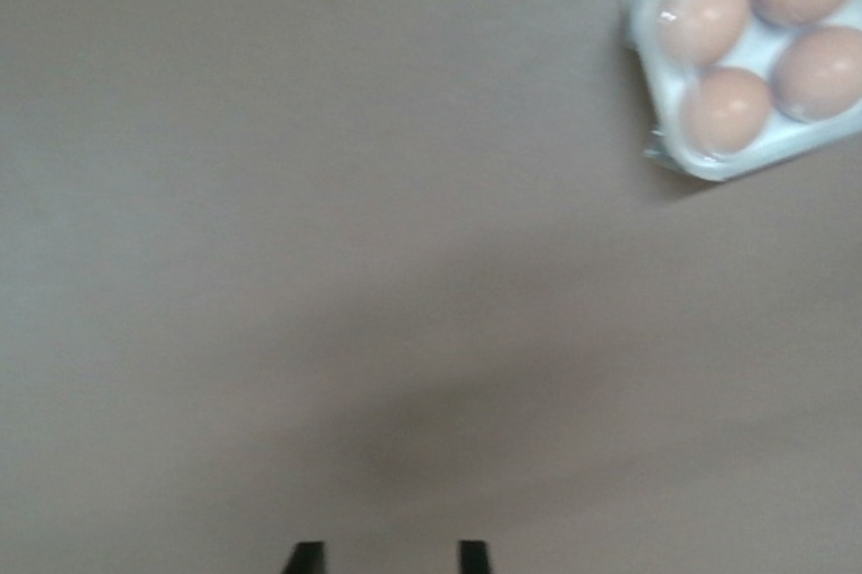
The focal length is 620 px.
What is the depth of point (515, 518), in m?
0.43
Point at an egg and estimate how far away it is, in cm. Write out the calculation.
Position in the image: (827, 70)
Endpoints: (806, 35), (843, 111)
Size in the image = sqrt((843 - 806)**2 + (111 - 35)**2) = 85 px
Real size ~ 3.9 cm
Depth = focal length * real size / size in the image = 620 * 3.9 / 85 = 28.4 cm
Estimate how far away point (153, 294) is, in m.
0.42
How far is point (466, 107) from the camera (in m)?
0.35
